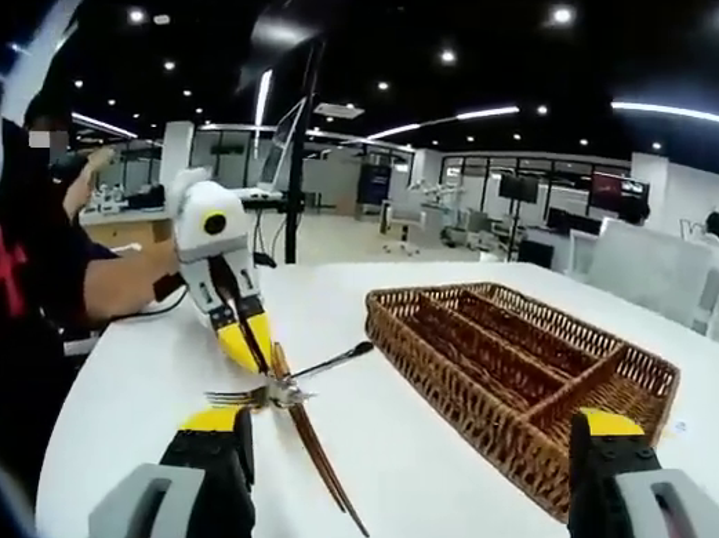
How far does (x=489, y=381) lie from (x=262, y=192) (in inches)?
25.39

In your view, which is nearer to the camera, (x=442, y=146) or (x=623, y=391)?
(x=623, y=391)

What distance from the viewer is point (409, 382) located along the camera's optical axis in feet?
0.89

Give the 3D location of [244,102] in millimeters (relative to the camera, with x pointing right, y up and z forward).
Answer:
(-2282, 3113, 4583)

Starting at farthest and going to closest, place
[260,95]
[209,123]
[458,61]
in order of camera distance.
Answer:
[209,123] → [260,95] → [458,61]

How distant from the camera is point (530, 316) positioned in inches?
15.35

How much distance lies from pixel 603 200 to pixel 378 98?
395.3cm

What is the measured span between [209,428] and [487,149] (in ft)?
19.80

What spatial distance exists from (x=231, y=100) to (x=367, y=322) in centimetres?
576.9

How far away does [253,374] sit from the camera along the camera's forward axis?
26.4 centimetres

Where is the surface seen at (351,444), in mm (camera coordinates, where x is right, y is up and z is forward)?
(-11, -130, 189)

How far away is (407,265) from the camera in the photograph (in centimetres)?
75.0

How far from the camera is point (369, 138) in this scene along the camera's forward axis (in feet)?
18.03

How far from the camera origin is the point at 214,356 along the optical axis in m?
0.28

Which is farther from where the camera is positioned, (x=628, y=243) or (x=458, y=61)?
(x=458, y=61)

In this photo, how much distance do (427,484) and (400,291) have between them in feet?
0.88

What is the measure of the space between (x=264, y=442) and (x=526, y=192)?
4.21 meters

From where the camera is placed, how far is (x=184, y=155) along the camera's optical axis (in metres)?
4.60

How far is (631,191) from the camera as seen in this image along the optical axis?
1.76 metres

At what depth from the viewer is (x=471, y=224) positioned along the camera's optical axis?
5.16 m

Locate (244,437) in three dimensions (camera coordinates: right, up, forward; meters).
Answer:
(-0.045, -0.061, 0.090)

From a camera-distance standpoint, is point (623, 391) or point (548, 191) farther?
point (548, 191)

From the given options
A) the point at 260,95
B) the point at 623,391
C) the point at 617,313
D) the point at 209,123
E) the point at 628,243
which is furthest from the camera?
the point at 209,123
